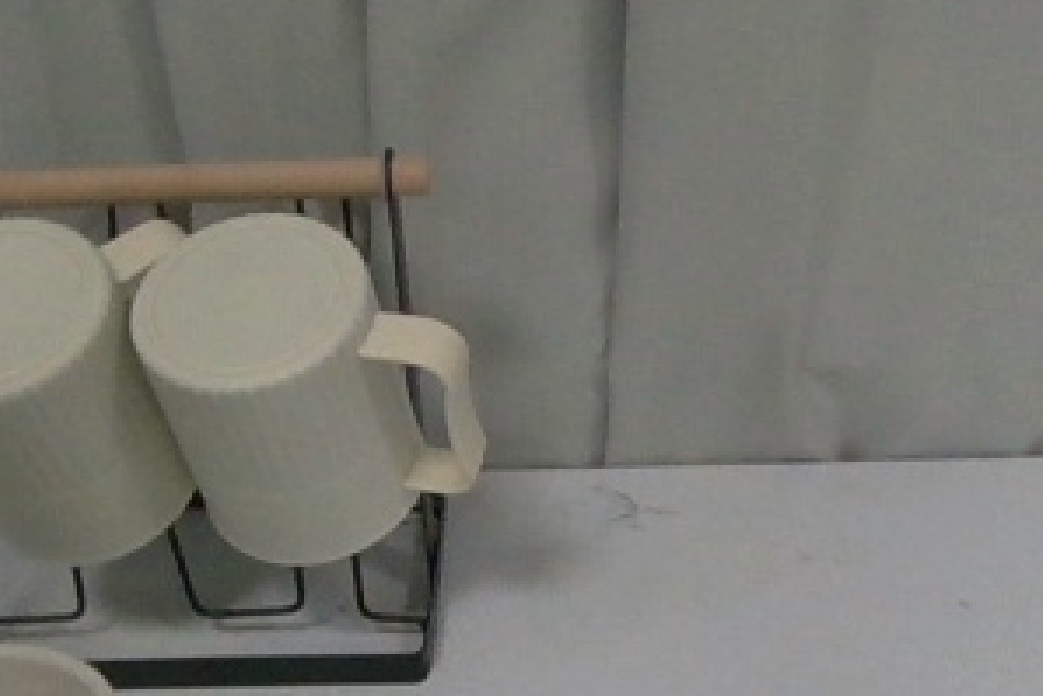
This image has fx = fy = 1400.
the cup located at (274,354) span across: 88 mm.
Euclidean distance the cup located at (274,354) to the rack located at (274,627): 153 mm.
